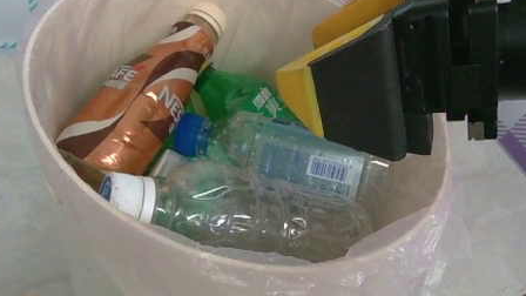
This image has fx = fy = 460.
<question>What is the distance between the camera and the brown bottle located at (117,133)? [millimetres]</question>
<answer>about 296 millimetres</answer>
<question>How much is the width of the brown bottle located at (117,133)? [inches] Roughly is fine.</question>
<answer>about 2 inches</answer>
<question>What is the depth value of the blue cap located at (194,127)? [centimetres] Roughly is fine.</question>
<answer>about 35 centimetres</answer>
